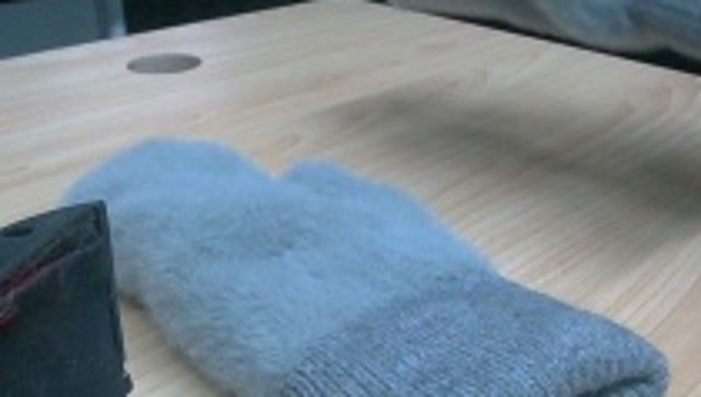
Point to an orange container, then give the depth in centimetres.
I don't see any orange container in this image.
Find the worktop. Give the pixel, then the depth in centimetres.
(695,191), 33 centimetres
